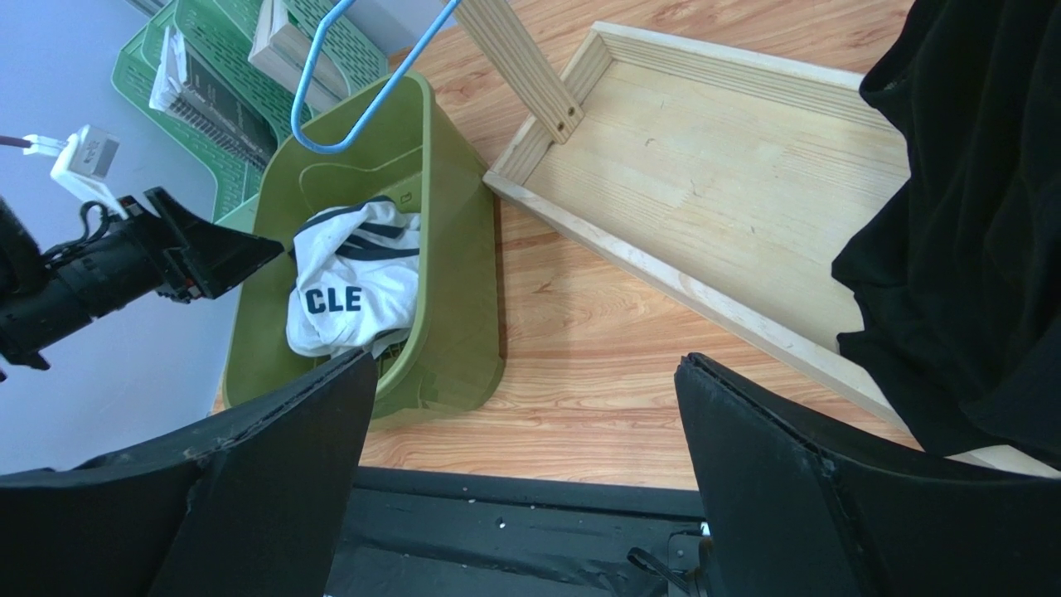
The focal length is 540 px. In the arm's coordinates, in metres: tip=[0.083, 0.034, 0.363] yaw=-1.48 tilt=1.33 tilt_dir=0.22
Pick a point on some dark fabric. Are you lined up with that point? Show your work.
Dark fabric: at (948, 266)
Where the gripper would land if lowered straight down: (739, 472)
Error right in the image ≈ 0.154 m
Error up in the image ≈ 0.098 m
Image right, in the arm's axes = (cos(yaw), sin(yaw)) = (cos(-1.48), sin(-1.48)) = (0.091, -0.996)
Image up, in the arm's axes = (-sin(yaw), cos(yaw)) = (0.996, 0.091)
Move = error right · image right + error up · image up = 0.154 · (0.091, -0.996) + 0.098 · (0.996, 0.091) = (0.112, -0.144) m
Target = tip + move = (0.083, 0.034) + (0.112, -0.144) = (0.195, -0.110) m
Length of the move = √(0.112² + (-0.144)²) = 0.182 m
Lined up (within 0.02 m)? 0.182 ≥ 0.02, so no
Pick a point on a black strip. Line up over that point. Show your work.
Black strip: at (558, 494)
Where the gripper would land if lowered straight down: (739, 472)
Error right in the image ≈ -0.168 m
Error up in the image ≈ -0.010 m
Image right, in the arm's axes = (cos(yaw), sin(yaw)) = (cos(-1.48), sin(-1.48)) = (0.091, -0.996)
Image up, in the arm's axes = (-sin(yaw), cos(yaw)) = (0.996, 0.091)
Move = error right · image right + error up · image up = -0.168 · (0.091, -0.996) + (-0.010) · (0.996, 0.091) = (-0.025, 0.166) m
Target = tip + move = (0.083, 0.034) + (-0.025, 0.166) = (0.058, 0.200) m
Length of the move = √((-0.025)² + 0.166²) = 0.168 m
Lined up before moving (within 0.02 m)? 0.168 ≥ 0.02, so no
